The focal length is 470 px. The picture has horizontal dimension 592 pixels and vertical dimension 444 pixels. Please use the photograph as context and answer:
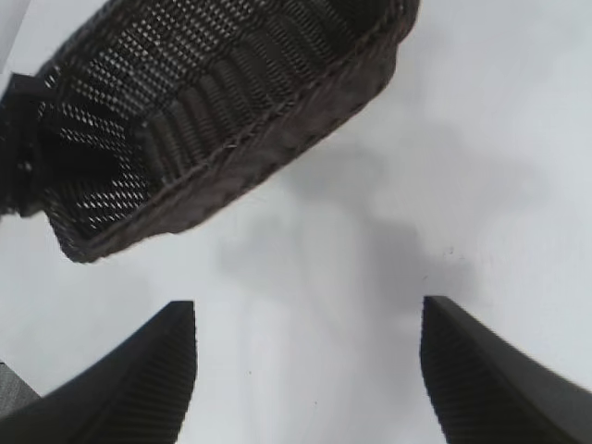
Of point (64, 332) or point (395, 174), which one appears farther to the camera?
point (64, 332)

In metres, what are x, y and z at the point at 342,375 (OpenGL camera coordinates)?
(0.031, -0.115, -0.335)

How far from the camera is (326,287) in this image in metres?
0.358

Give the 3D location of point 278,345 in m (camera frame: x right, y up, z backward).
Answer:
(-0.015, -0.102, -0.364)

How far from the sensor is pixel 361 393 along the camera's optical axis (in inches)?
12.84

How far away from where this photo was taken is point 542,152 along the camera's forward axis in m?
0.318

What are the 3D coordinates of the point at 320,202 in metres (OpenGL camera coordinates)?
(0.017, 0.008, -0.381)

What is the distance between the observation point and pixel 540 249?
0.990ft

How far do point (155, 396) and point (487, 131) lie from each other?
307mm

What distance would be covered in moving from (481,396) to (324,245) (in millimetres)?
282

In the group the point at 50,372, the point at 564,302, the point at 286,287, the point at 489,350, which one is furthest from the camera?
the point at 50,372

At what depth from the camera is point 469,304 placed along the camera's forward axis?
1.019ft

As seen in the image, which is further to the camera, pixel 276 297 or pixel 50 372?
pixel 50 372

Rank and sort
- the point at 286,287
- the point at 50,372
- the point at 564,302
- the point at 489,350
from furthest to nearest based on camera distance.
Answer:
the point at 50,372, the point at 286,287, the point at 564,302, the point at 489,350

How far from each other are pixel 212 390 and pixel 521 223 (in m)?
0.263

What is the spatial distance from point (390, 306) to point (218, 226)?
0.170 metres

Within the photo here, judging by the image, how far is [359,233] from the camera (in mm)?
358

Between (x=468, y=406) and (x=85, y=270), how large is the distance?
472mm

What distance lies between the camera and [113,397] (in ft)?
0.250

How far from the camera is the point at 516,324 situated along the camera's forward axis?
11.64 inches

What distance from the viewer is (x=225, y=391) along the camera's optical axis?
37.5cm

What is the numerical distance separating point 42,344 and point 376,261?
14.44 inches
